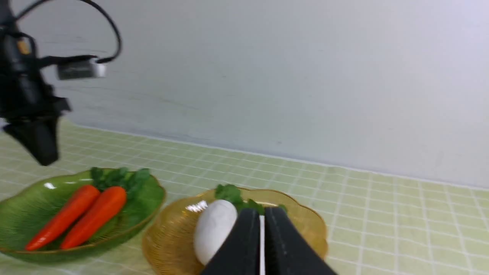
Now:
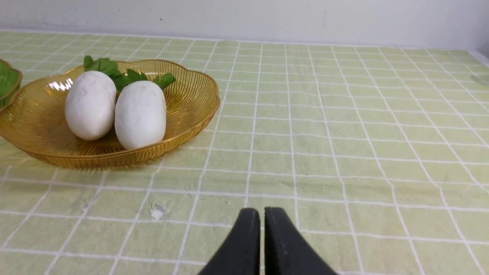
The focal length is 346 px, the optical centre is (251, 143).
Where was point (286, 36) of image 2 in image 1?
[396, 169]
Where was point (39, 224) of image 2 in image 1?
out of view
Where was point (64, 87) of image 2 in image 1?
[196, 208]
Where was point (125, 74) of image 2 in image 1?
[245, 201]
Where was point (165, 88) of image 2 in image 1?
hidden
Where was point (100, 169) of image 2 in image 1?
out of view
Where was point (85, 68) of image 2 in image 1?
[215, 194]
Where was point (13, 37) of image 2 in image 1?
[160, 146]
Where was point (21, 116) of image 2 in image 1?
[162, 234]
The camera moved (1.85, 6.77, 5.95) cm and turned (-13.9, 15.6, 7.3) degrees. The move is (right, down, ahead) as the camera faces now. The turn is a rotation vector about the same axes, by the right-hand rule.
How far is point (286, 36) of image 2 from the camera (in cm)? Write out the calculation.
Same point in image 1: (396, 169)
Lens distortion: small
Without the rotation = (396, 169) rotated by (13.9, -15.6, -7.3) degrees = (292, 73)
Shift in y = 73 − 36 = 37 px
Pixels from centre = 73 − 143 = -70 px
Depth = (focal length × move down − pixels from centre × move ahead) / shift = (346 × 6.77 − (-70) × 5.95) / 37 = (2342.42 − (-416.5)) / 37 = 2758.92 / 37 = 74.6 cm
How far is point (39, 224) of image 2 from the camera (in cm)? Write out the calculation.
Same point in image 1: out of view, so can't triangulate
Estimated depth ≈ 30.4 cm
